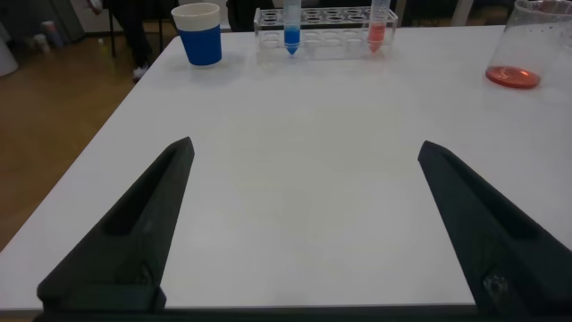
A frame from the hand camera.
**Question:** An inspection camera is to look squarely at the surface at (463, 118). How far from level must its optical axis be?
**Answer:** approx. 90 degrees

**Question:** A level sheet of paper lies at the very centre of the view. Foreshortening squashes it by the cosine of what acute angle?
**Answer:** approx. 47 degrees

